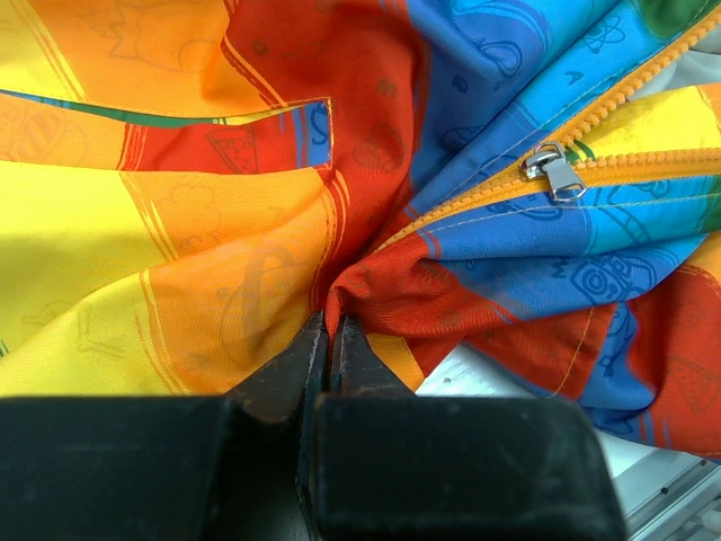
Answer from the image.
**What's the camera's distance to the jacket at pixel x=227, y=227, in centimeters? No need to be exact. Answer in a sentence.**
Along the camera's viewing axis, the jacket at pixel x=227, y=227 is 14 cm out.

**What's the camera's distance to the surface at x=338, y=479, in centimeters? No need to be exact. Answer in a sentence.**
Along the camera's viewing axis, the surface at x=338, y=479 is 3 cm out.

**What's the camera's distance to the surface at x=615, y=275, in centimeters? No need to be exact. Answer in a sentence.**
Along the camera's viewing axis, the surface at x=615, y=275 is 15 cm out.

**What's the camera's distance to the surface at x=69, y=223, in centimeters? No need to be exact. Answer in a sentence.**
Along the camera's viewing axis, the surface at x=69, y=223 is 13 cm out.

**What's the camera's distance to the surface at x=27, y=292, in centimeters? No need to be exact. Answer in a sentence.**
Along the camera's viewing axis, the surface at x=27, y=292 is 13 cm out.

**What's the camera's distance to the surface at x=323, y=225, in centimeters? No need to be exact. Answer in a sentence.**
Along the camera's viewing axis, the surface at x=323, y=225 is 14 cm out.

